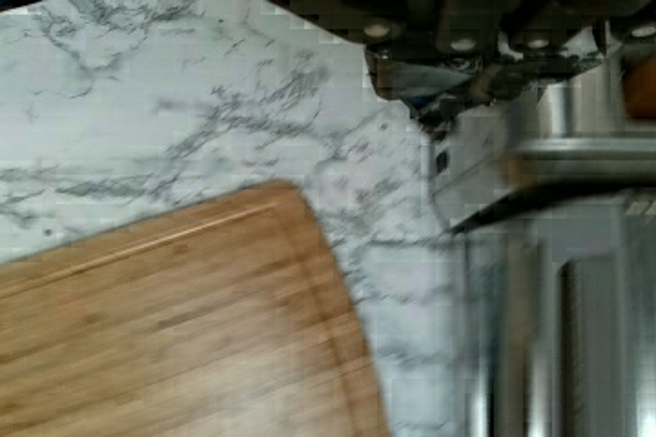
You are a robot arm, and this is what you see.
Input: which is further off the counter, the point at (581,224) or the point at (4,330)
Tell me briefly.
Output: The point at (581,224) is higher.
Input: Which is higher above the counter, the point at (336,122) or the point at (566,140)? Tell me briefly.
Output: It's the point at (566,140).
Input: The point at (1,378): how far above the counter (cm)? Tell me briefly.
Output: Its height is 1.7cm.
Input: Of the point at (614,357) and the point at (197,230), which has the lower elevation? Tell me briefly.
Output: It's the point at (197,230).
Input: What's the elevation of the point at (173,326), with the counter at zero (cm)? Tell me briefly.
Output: It's 1.7cm up.
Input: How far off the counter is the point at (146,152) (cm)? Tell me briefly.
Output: Its height is 0.0cm.
